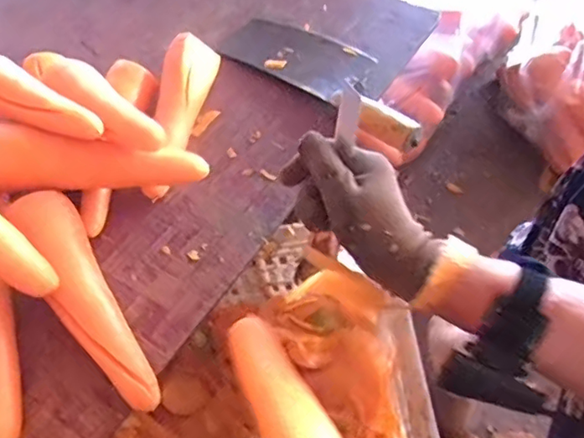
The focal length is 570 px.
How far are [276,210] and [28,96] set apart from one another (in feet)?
0.79

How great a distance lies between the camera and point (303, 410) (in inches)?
14.46

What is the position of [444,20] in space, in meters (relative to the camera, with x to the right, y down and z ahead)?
(0.236, -0.307, 0.879)

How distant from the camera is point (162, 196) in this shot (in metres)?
0.55

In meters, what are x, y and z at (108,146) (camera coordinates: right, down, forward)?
(-0.160, -0.063, 0.498)

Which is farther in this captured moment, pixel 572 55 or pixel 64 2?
pixel 572 55

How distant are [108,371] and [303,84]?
344 millimetres

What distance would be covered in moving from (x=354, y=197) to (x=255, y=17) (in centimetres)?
37.2

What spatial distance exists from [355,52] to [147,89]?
0.23 meters

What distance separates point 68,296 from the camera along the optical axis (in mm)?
460

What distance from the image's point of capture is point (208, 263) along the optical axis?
1.692 feet

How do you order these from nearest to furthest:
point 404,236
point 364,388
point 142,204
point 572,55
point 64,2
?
point 404,236
point 142,204
point 364,388
point 64,2
point 572,55

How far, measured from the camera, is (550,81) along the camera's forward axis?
2.777ft

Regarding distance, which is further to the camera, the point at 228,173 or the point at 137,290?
the point at 228,173

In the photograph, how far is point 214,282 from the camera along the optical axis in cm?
50.6

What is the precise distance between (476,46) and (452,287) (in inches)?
27.34

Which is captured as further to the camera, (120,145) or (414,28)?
(414,28)

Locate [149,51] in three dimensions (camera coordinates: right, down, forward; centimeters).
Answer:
(-16.7, -19.6, 66.5)

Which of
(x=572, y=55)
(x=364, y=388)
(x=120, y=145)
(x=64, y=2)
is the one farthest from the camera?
(x=572, y=55)

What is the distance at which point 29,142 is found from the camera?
48.8cm

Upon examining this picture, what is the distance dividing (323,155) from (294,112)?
18.5cm

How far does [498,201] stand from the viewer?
37.54 inches

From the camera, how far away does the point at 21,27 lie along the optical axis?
0.70m
